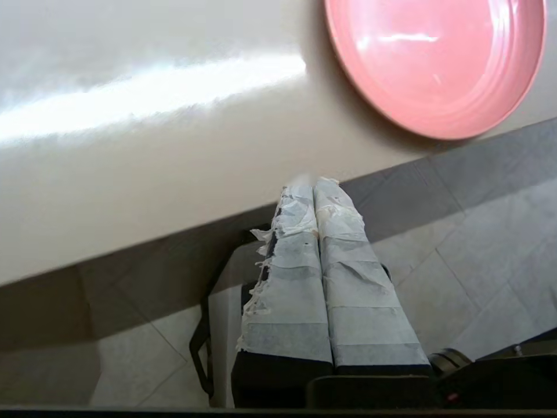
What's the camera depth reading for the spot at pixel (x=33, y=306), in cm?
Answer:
69.1cm
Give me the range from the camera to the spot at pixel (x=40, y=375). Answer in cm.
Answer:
65.1cm
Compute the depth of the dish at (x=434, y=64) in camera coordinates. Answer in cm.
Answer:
32.2cm
